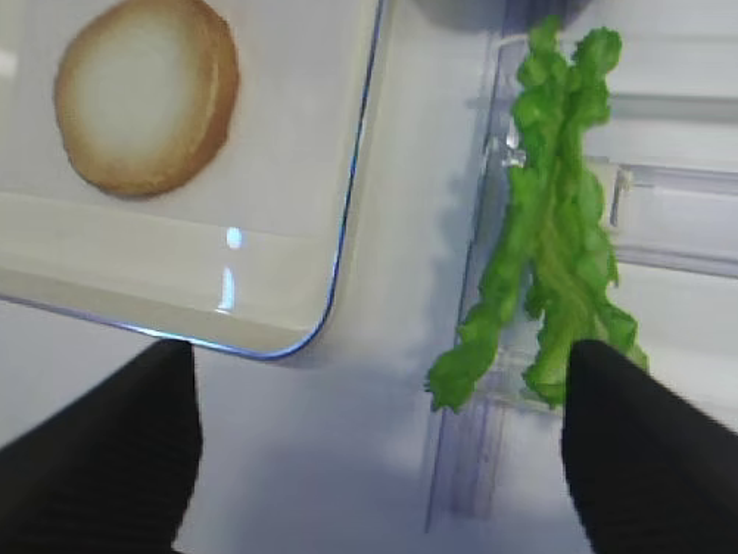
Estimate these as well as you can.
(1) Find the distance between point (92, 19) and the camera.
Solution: 36.1 cm
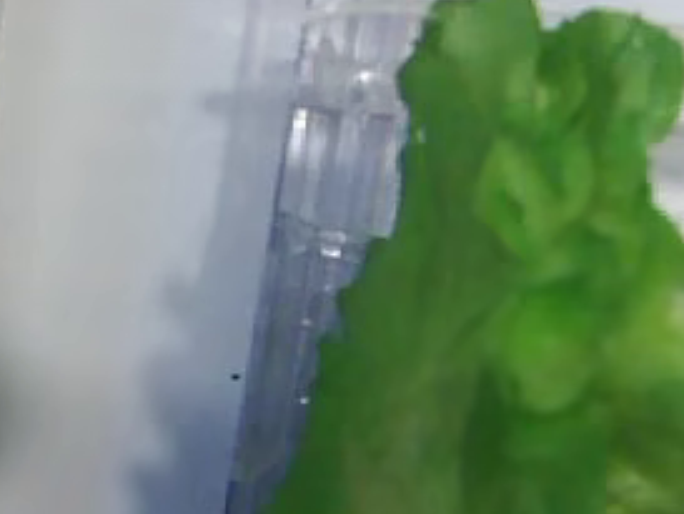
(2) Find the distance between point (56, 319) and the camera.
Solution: 21.0 cm
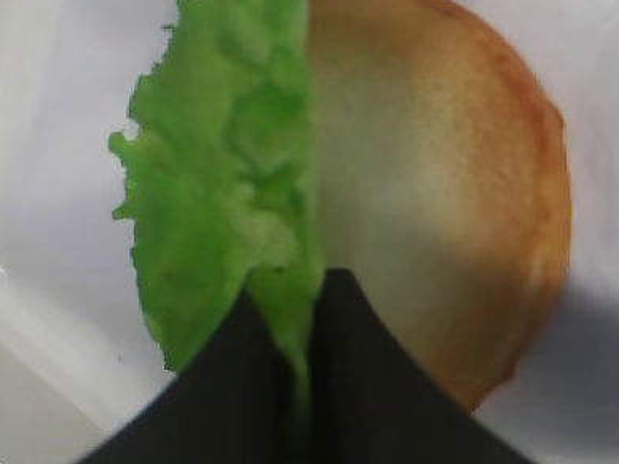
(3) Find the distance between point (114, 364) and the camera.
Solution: 22.3 cm
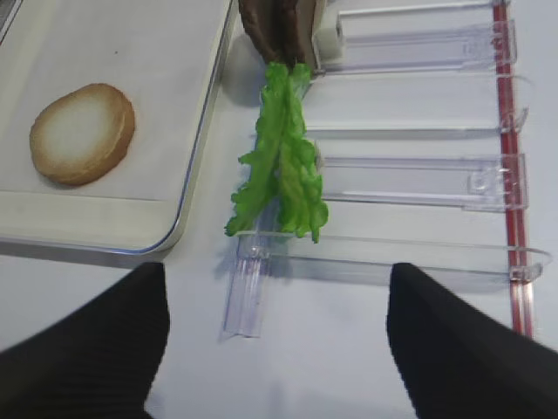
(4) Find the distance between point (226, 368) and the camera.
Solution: 28.3 cm
